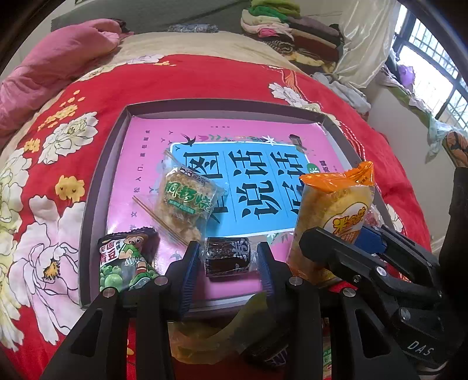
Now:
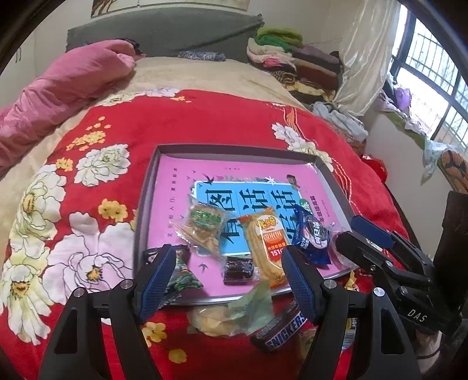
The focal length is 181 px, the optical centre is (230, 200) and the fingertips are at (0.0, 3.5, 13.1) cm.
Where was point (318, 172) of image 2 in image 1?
[327, 133]
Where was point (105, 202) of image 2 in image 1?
[61, 179]
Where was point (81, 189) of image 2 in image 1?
[42, 169]
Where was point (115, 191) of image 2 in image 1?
[74, 165]
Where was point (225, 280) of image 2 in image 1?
[209, 274]
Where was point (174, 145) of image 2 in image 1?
[147, 103]
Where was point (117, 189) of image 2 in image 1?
[77, 162]
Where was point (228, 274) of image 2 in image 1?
[211, 263]
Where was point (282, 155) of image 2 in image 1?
[283, 112]
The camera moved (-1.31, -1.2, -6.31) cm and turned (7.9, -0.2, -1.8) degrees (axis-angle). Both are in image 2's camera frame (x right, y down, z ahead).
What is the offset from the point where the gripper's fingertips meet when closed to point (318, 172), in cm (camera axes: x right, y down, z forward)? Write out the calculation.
In image 1: (327, 133)
Lens distortion: too large to triangulate
Depth by eye ≈ 31.6 cm
Right of the camera ≈ 17.0 cm
Down from the camera ≈ -5.4 cm
From the fingertips = (right, down, depth) − fingertips = (17.0, -5.4, 31.6) − (0.0, 3.5, 13.1) = (17.0, -8.9, 18.5) cm
Between the fingers? no
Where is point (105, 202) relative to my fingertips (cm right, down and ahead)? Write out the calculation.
In image 1: (61, 179)
Lens distortion: too large to triangulate
Depth by eye ≈ 19.0 cm
Right of the camera ≈ -15.9 cm
Down from the camera ≈ 0.3 cm
From the fingertips = (right, down, depth) − fingertips = (-15.9, 0.3, 19.0) − (0.0, 3.5, 13.1) = (-15.9, -3.2, 5.9) cm
Between the fingers? no
